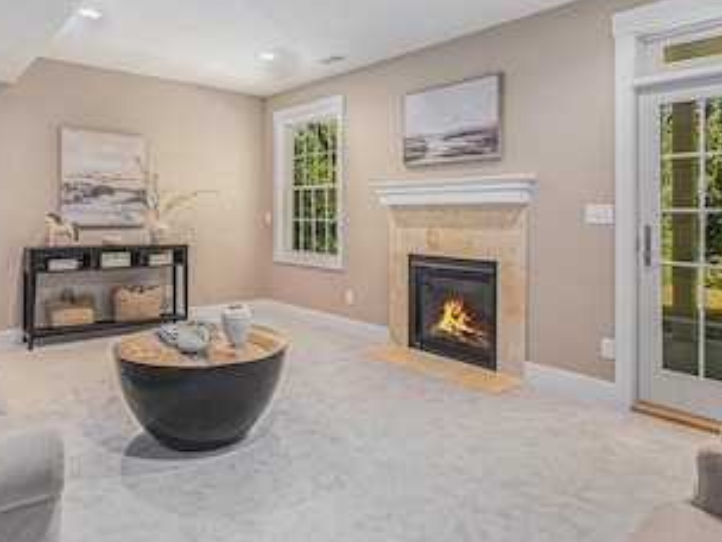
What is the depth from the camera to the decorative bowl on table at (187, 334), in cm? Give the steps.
Opposite edges: (156, 335), (217, 335)
Physical size parallel to the image plane ≈ 30.1 cm
Apparent size = 217 - 156 = 61 px
Focal length ≈ 550 px
Distance from the camera = focal length * physical size / apparent size = 550 * 30.1 / 61 = 271.4 cm
